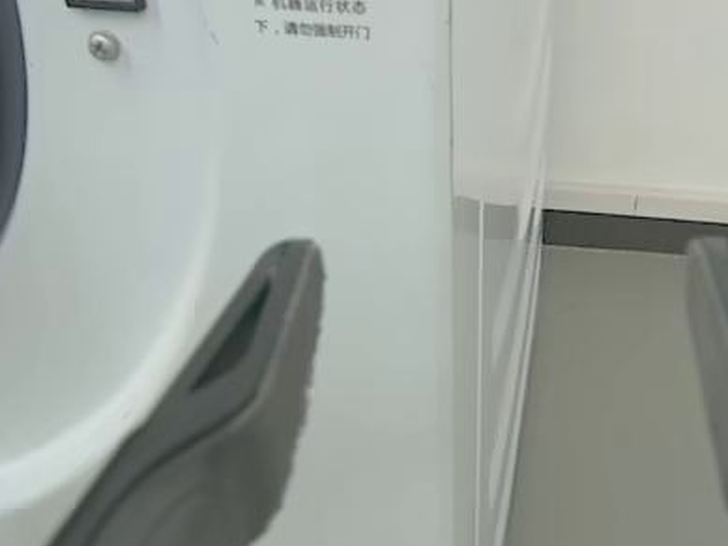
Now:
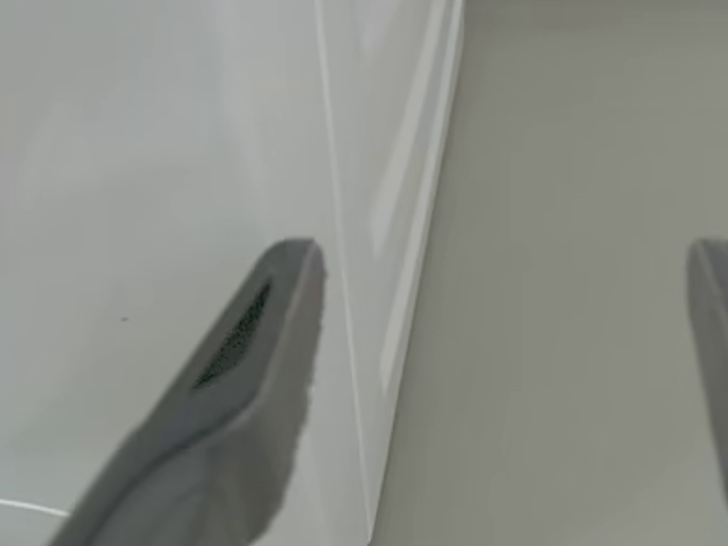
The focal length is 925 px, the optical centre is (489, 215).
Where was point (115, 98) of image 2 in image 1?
[382, 428]
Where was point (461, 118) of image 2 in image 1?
[541, 372]
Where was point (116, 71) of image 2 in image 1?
[387, 414]
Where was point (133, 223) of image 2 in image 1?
[373, 501]
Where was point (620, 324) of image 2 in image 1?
out of view
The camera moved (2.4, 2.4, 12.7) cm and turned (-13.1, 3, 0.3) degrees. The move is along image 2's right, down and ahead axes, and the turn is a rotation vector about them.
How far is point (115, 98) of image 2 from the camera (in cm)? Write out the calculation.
Match in image 1: (382, 428)
Lens distortion: small
With the camera's turn undone = (382, 428) rotated by (13.1, -3, -0.3) degrees = (336, 214)
Parallax in x = 336 - 115 = 221 px
Pixels from centre = 336 - 489 = -153 px
Depth = (focal length * move right - pixels from centre * move ahead) / parallax = (925 * 2.4 - (-153) * 12.7) / 221 = (2220 - (-1943.1)) / 221 = 4163.1 / 221 = 18.8 cm
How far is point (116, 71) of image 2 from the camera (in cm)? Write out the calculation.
Match in image 1: (387, 414)
Lens distortion: small
With the camera's turn undone = (387, 414) rotated by (13.1, -3, -0.3) degrees = (341, 201)
Parallax in x = 341 - 116 = 225 px
Pixels from centre = 341 - 489 = -148 px
Depth = (focal length * move right - pixels from centre * move ahead) / parallax = (925 * 2.4 - (-148) * 12.7) / 225 = (2220 - (-1879.6)) / 225 = 4099.6 / 225 = 18.2 cm
